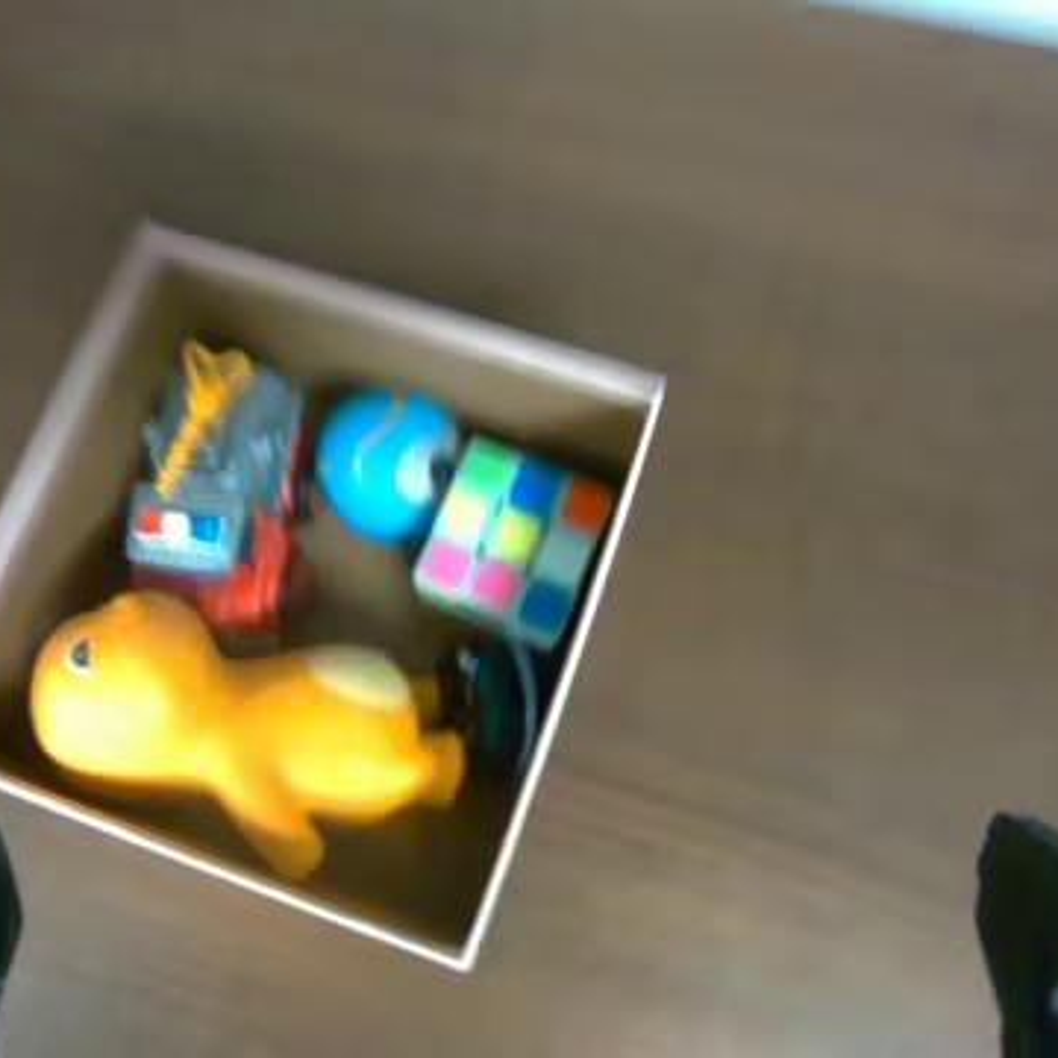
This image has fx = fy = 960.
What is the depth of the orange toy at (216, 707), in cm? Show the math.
Actual size ≈ 12.4 cm
Edges: (58, 630), (410, 801)
Size in pixels = √((410 − 58)² + (801 − 630)²) = 391 px
Distance from the camera = focal length × actual size ÷ size in pixels = 960 × 12.4 ÷ 391 = 30.4 cm
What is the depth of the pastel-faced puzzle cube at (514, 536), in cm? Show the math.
Actual size ≈ 6.3 cm
Edges: (480, 621), (546, 461)
Size in pixels = √((546 − 480)² + (621 − 461)²) = 173 px
Distance from the camera = focal length × actual size ÷ size in pixels = 960 × 6.3 ÷ 173 = 35.0 cm
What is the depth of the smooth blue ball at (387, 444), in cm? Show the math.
Actual size ≈ 5.4 cm
Edges: (357, 529), (406, 394)
Size in pixels = √((406 − 357)² + (529 − 394)²) = 144 px
Distance from the camera = focal length × actual size ÷ size in pixels = 960 × 5.4 ÷ 144 = 36.0 cm
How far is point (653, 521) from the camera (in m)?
0.404
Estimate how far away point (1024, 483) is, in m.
0.403
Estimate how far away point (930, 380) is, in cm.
41.7
